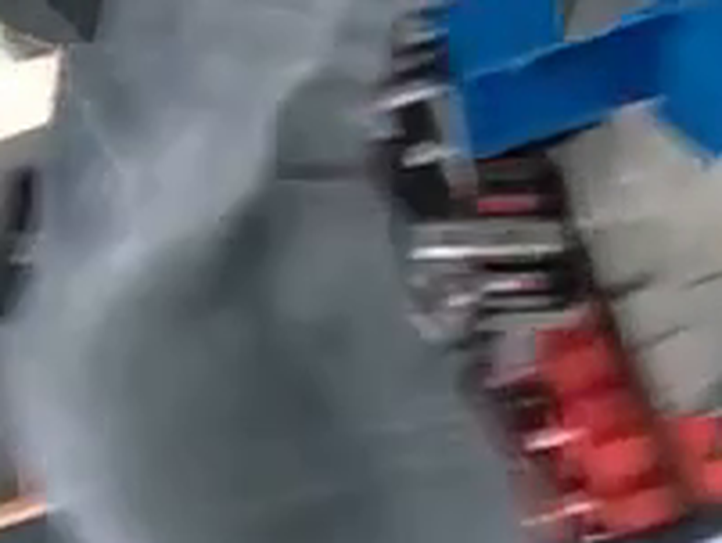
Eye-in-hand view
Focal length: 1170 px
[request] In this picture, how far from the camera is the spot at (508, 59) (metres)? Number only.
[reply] 2.45
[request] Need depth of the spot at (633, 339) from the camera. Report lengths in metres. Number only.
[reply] 2.75
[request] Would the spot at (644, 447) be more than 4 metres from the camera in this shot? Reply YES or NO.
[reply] NO
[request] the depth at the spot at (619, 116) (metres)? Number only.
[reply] 2.98
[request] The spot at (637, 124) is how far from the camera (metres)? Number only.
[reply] 3.12
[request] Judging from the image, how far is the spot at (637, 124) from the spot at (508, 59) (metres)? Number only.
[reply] 0.81
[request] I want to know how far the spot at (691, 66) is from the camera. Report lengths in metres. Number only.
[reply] 2.52
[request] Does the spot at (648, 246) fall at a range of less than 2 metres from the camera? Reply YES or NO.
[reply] NO
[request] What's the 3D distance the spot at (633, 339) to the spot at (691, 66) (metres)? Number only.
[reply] 0.66
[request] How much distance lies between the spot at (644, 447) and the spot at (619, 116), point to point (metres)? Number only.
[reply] 0.88
